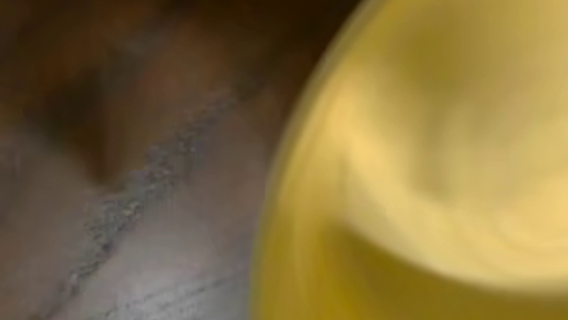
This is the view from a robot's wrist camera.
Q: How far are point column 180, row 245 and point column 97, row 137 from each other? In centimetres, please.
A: About 2.7 cm
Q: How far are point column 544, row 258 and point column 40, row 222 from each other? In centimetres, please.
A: About 10.2 cm
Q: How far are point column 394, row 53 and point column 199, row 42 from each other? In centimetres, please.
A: About 3.5 cm
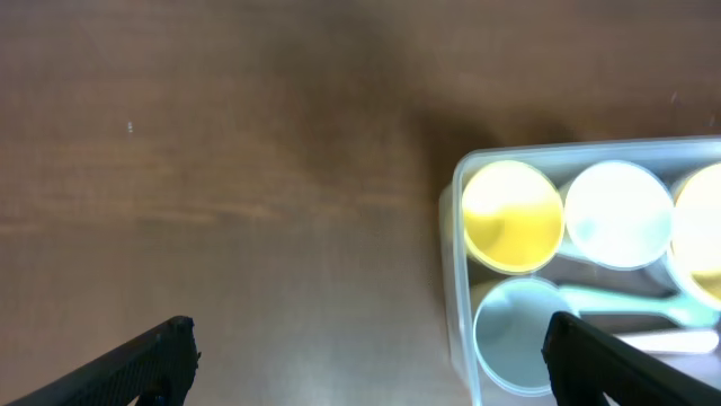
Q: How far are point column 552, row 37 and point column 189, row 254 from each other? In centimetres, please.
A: About 41.9 cm
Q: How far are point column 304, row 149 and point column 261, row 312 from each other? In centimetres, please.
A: About 15.6 cm
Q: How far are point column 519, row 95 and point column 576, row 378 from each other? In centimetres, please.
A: About 34.2 cm
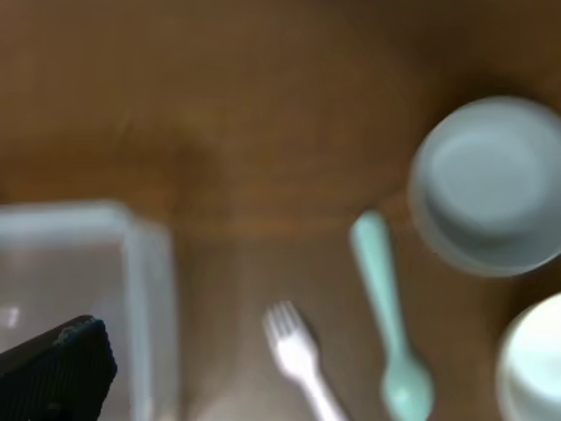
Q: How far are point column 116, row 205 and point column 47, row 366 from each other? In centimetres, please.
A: About 32.9 cm
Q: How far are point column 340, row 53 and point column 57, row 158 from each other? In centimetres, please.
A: About 24.0 cm
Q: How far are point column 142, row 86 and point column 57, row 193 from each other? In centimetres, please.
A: About 10.6 cm
